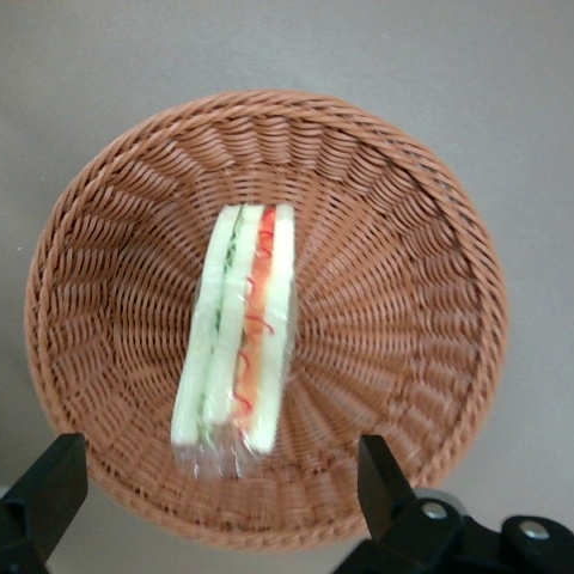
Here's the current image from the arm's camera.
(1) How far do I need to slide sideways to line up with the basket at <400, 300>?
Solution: Right 10.8cm.
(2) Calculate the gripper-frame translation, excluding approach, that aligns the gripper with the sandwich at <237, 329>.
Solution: Right 0.1cm, up 2.0cm.
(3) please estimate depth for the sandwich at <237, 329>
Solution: 24.1cm.
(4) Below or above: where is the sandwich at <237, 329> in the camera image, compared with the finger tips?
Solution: Above.
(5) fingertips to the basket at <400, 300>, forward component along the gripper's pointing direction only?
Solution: 15.7cm.
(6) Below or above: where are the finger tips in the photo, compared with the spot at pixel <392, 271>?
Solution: Below.
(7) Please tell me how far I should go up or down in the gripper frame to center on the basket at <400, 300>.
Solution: Up 2.2cm.
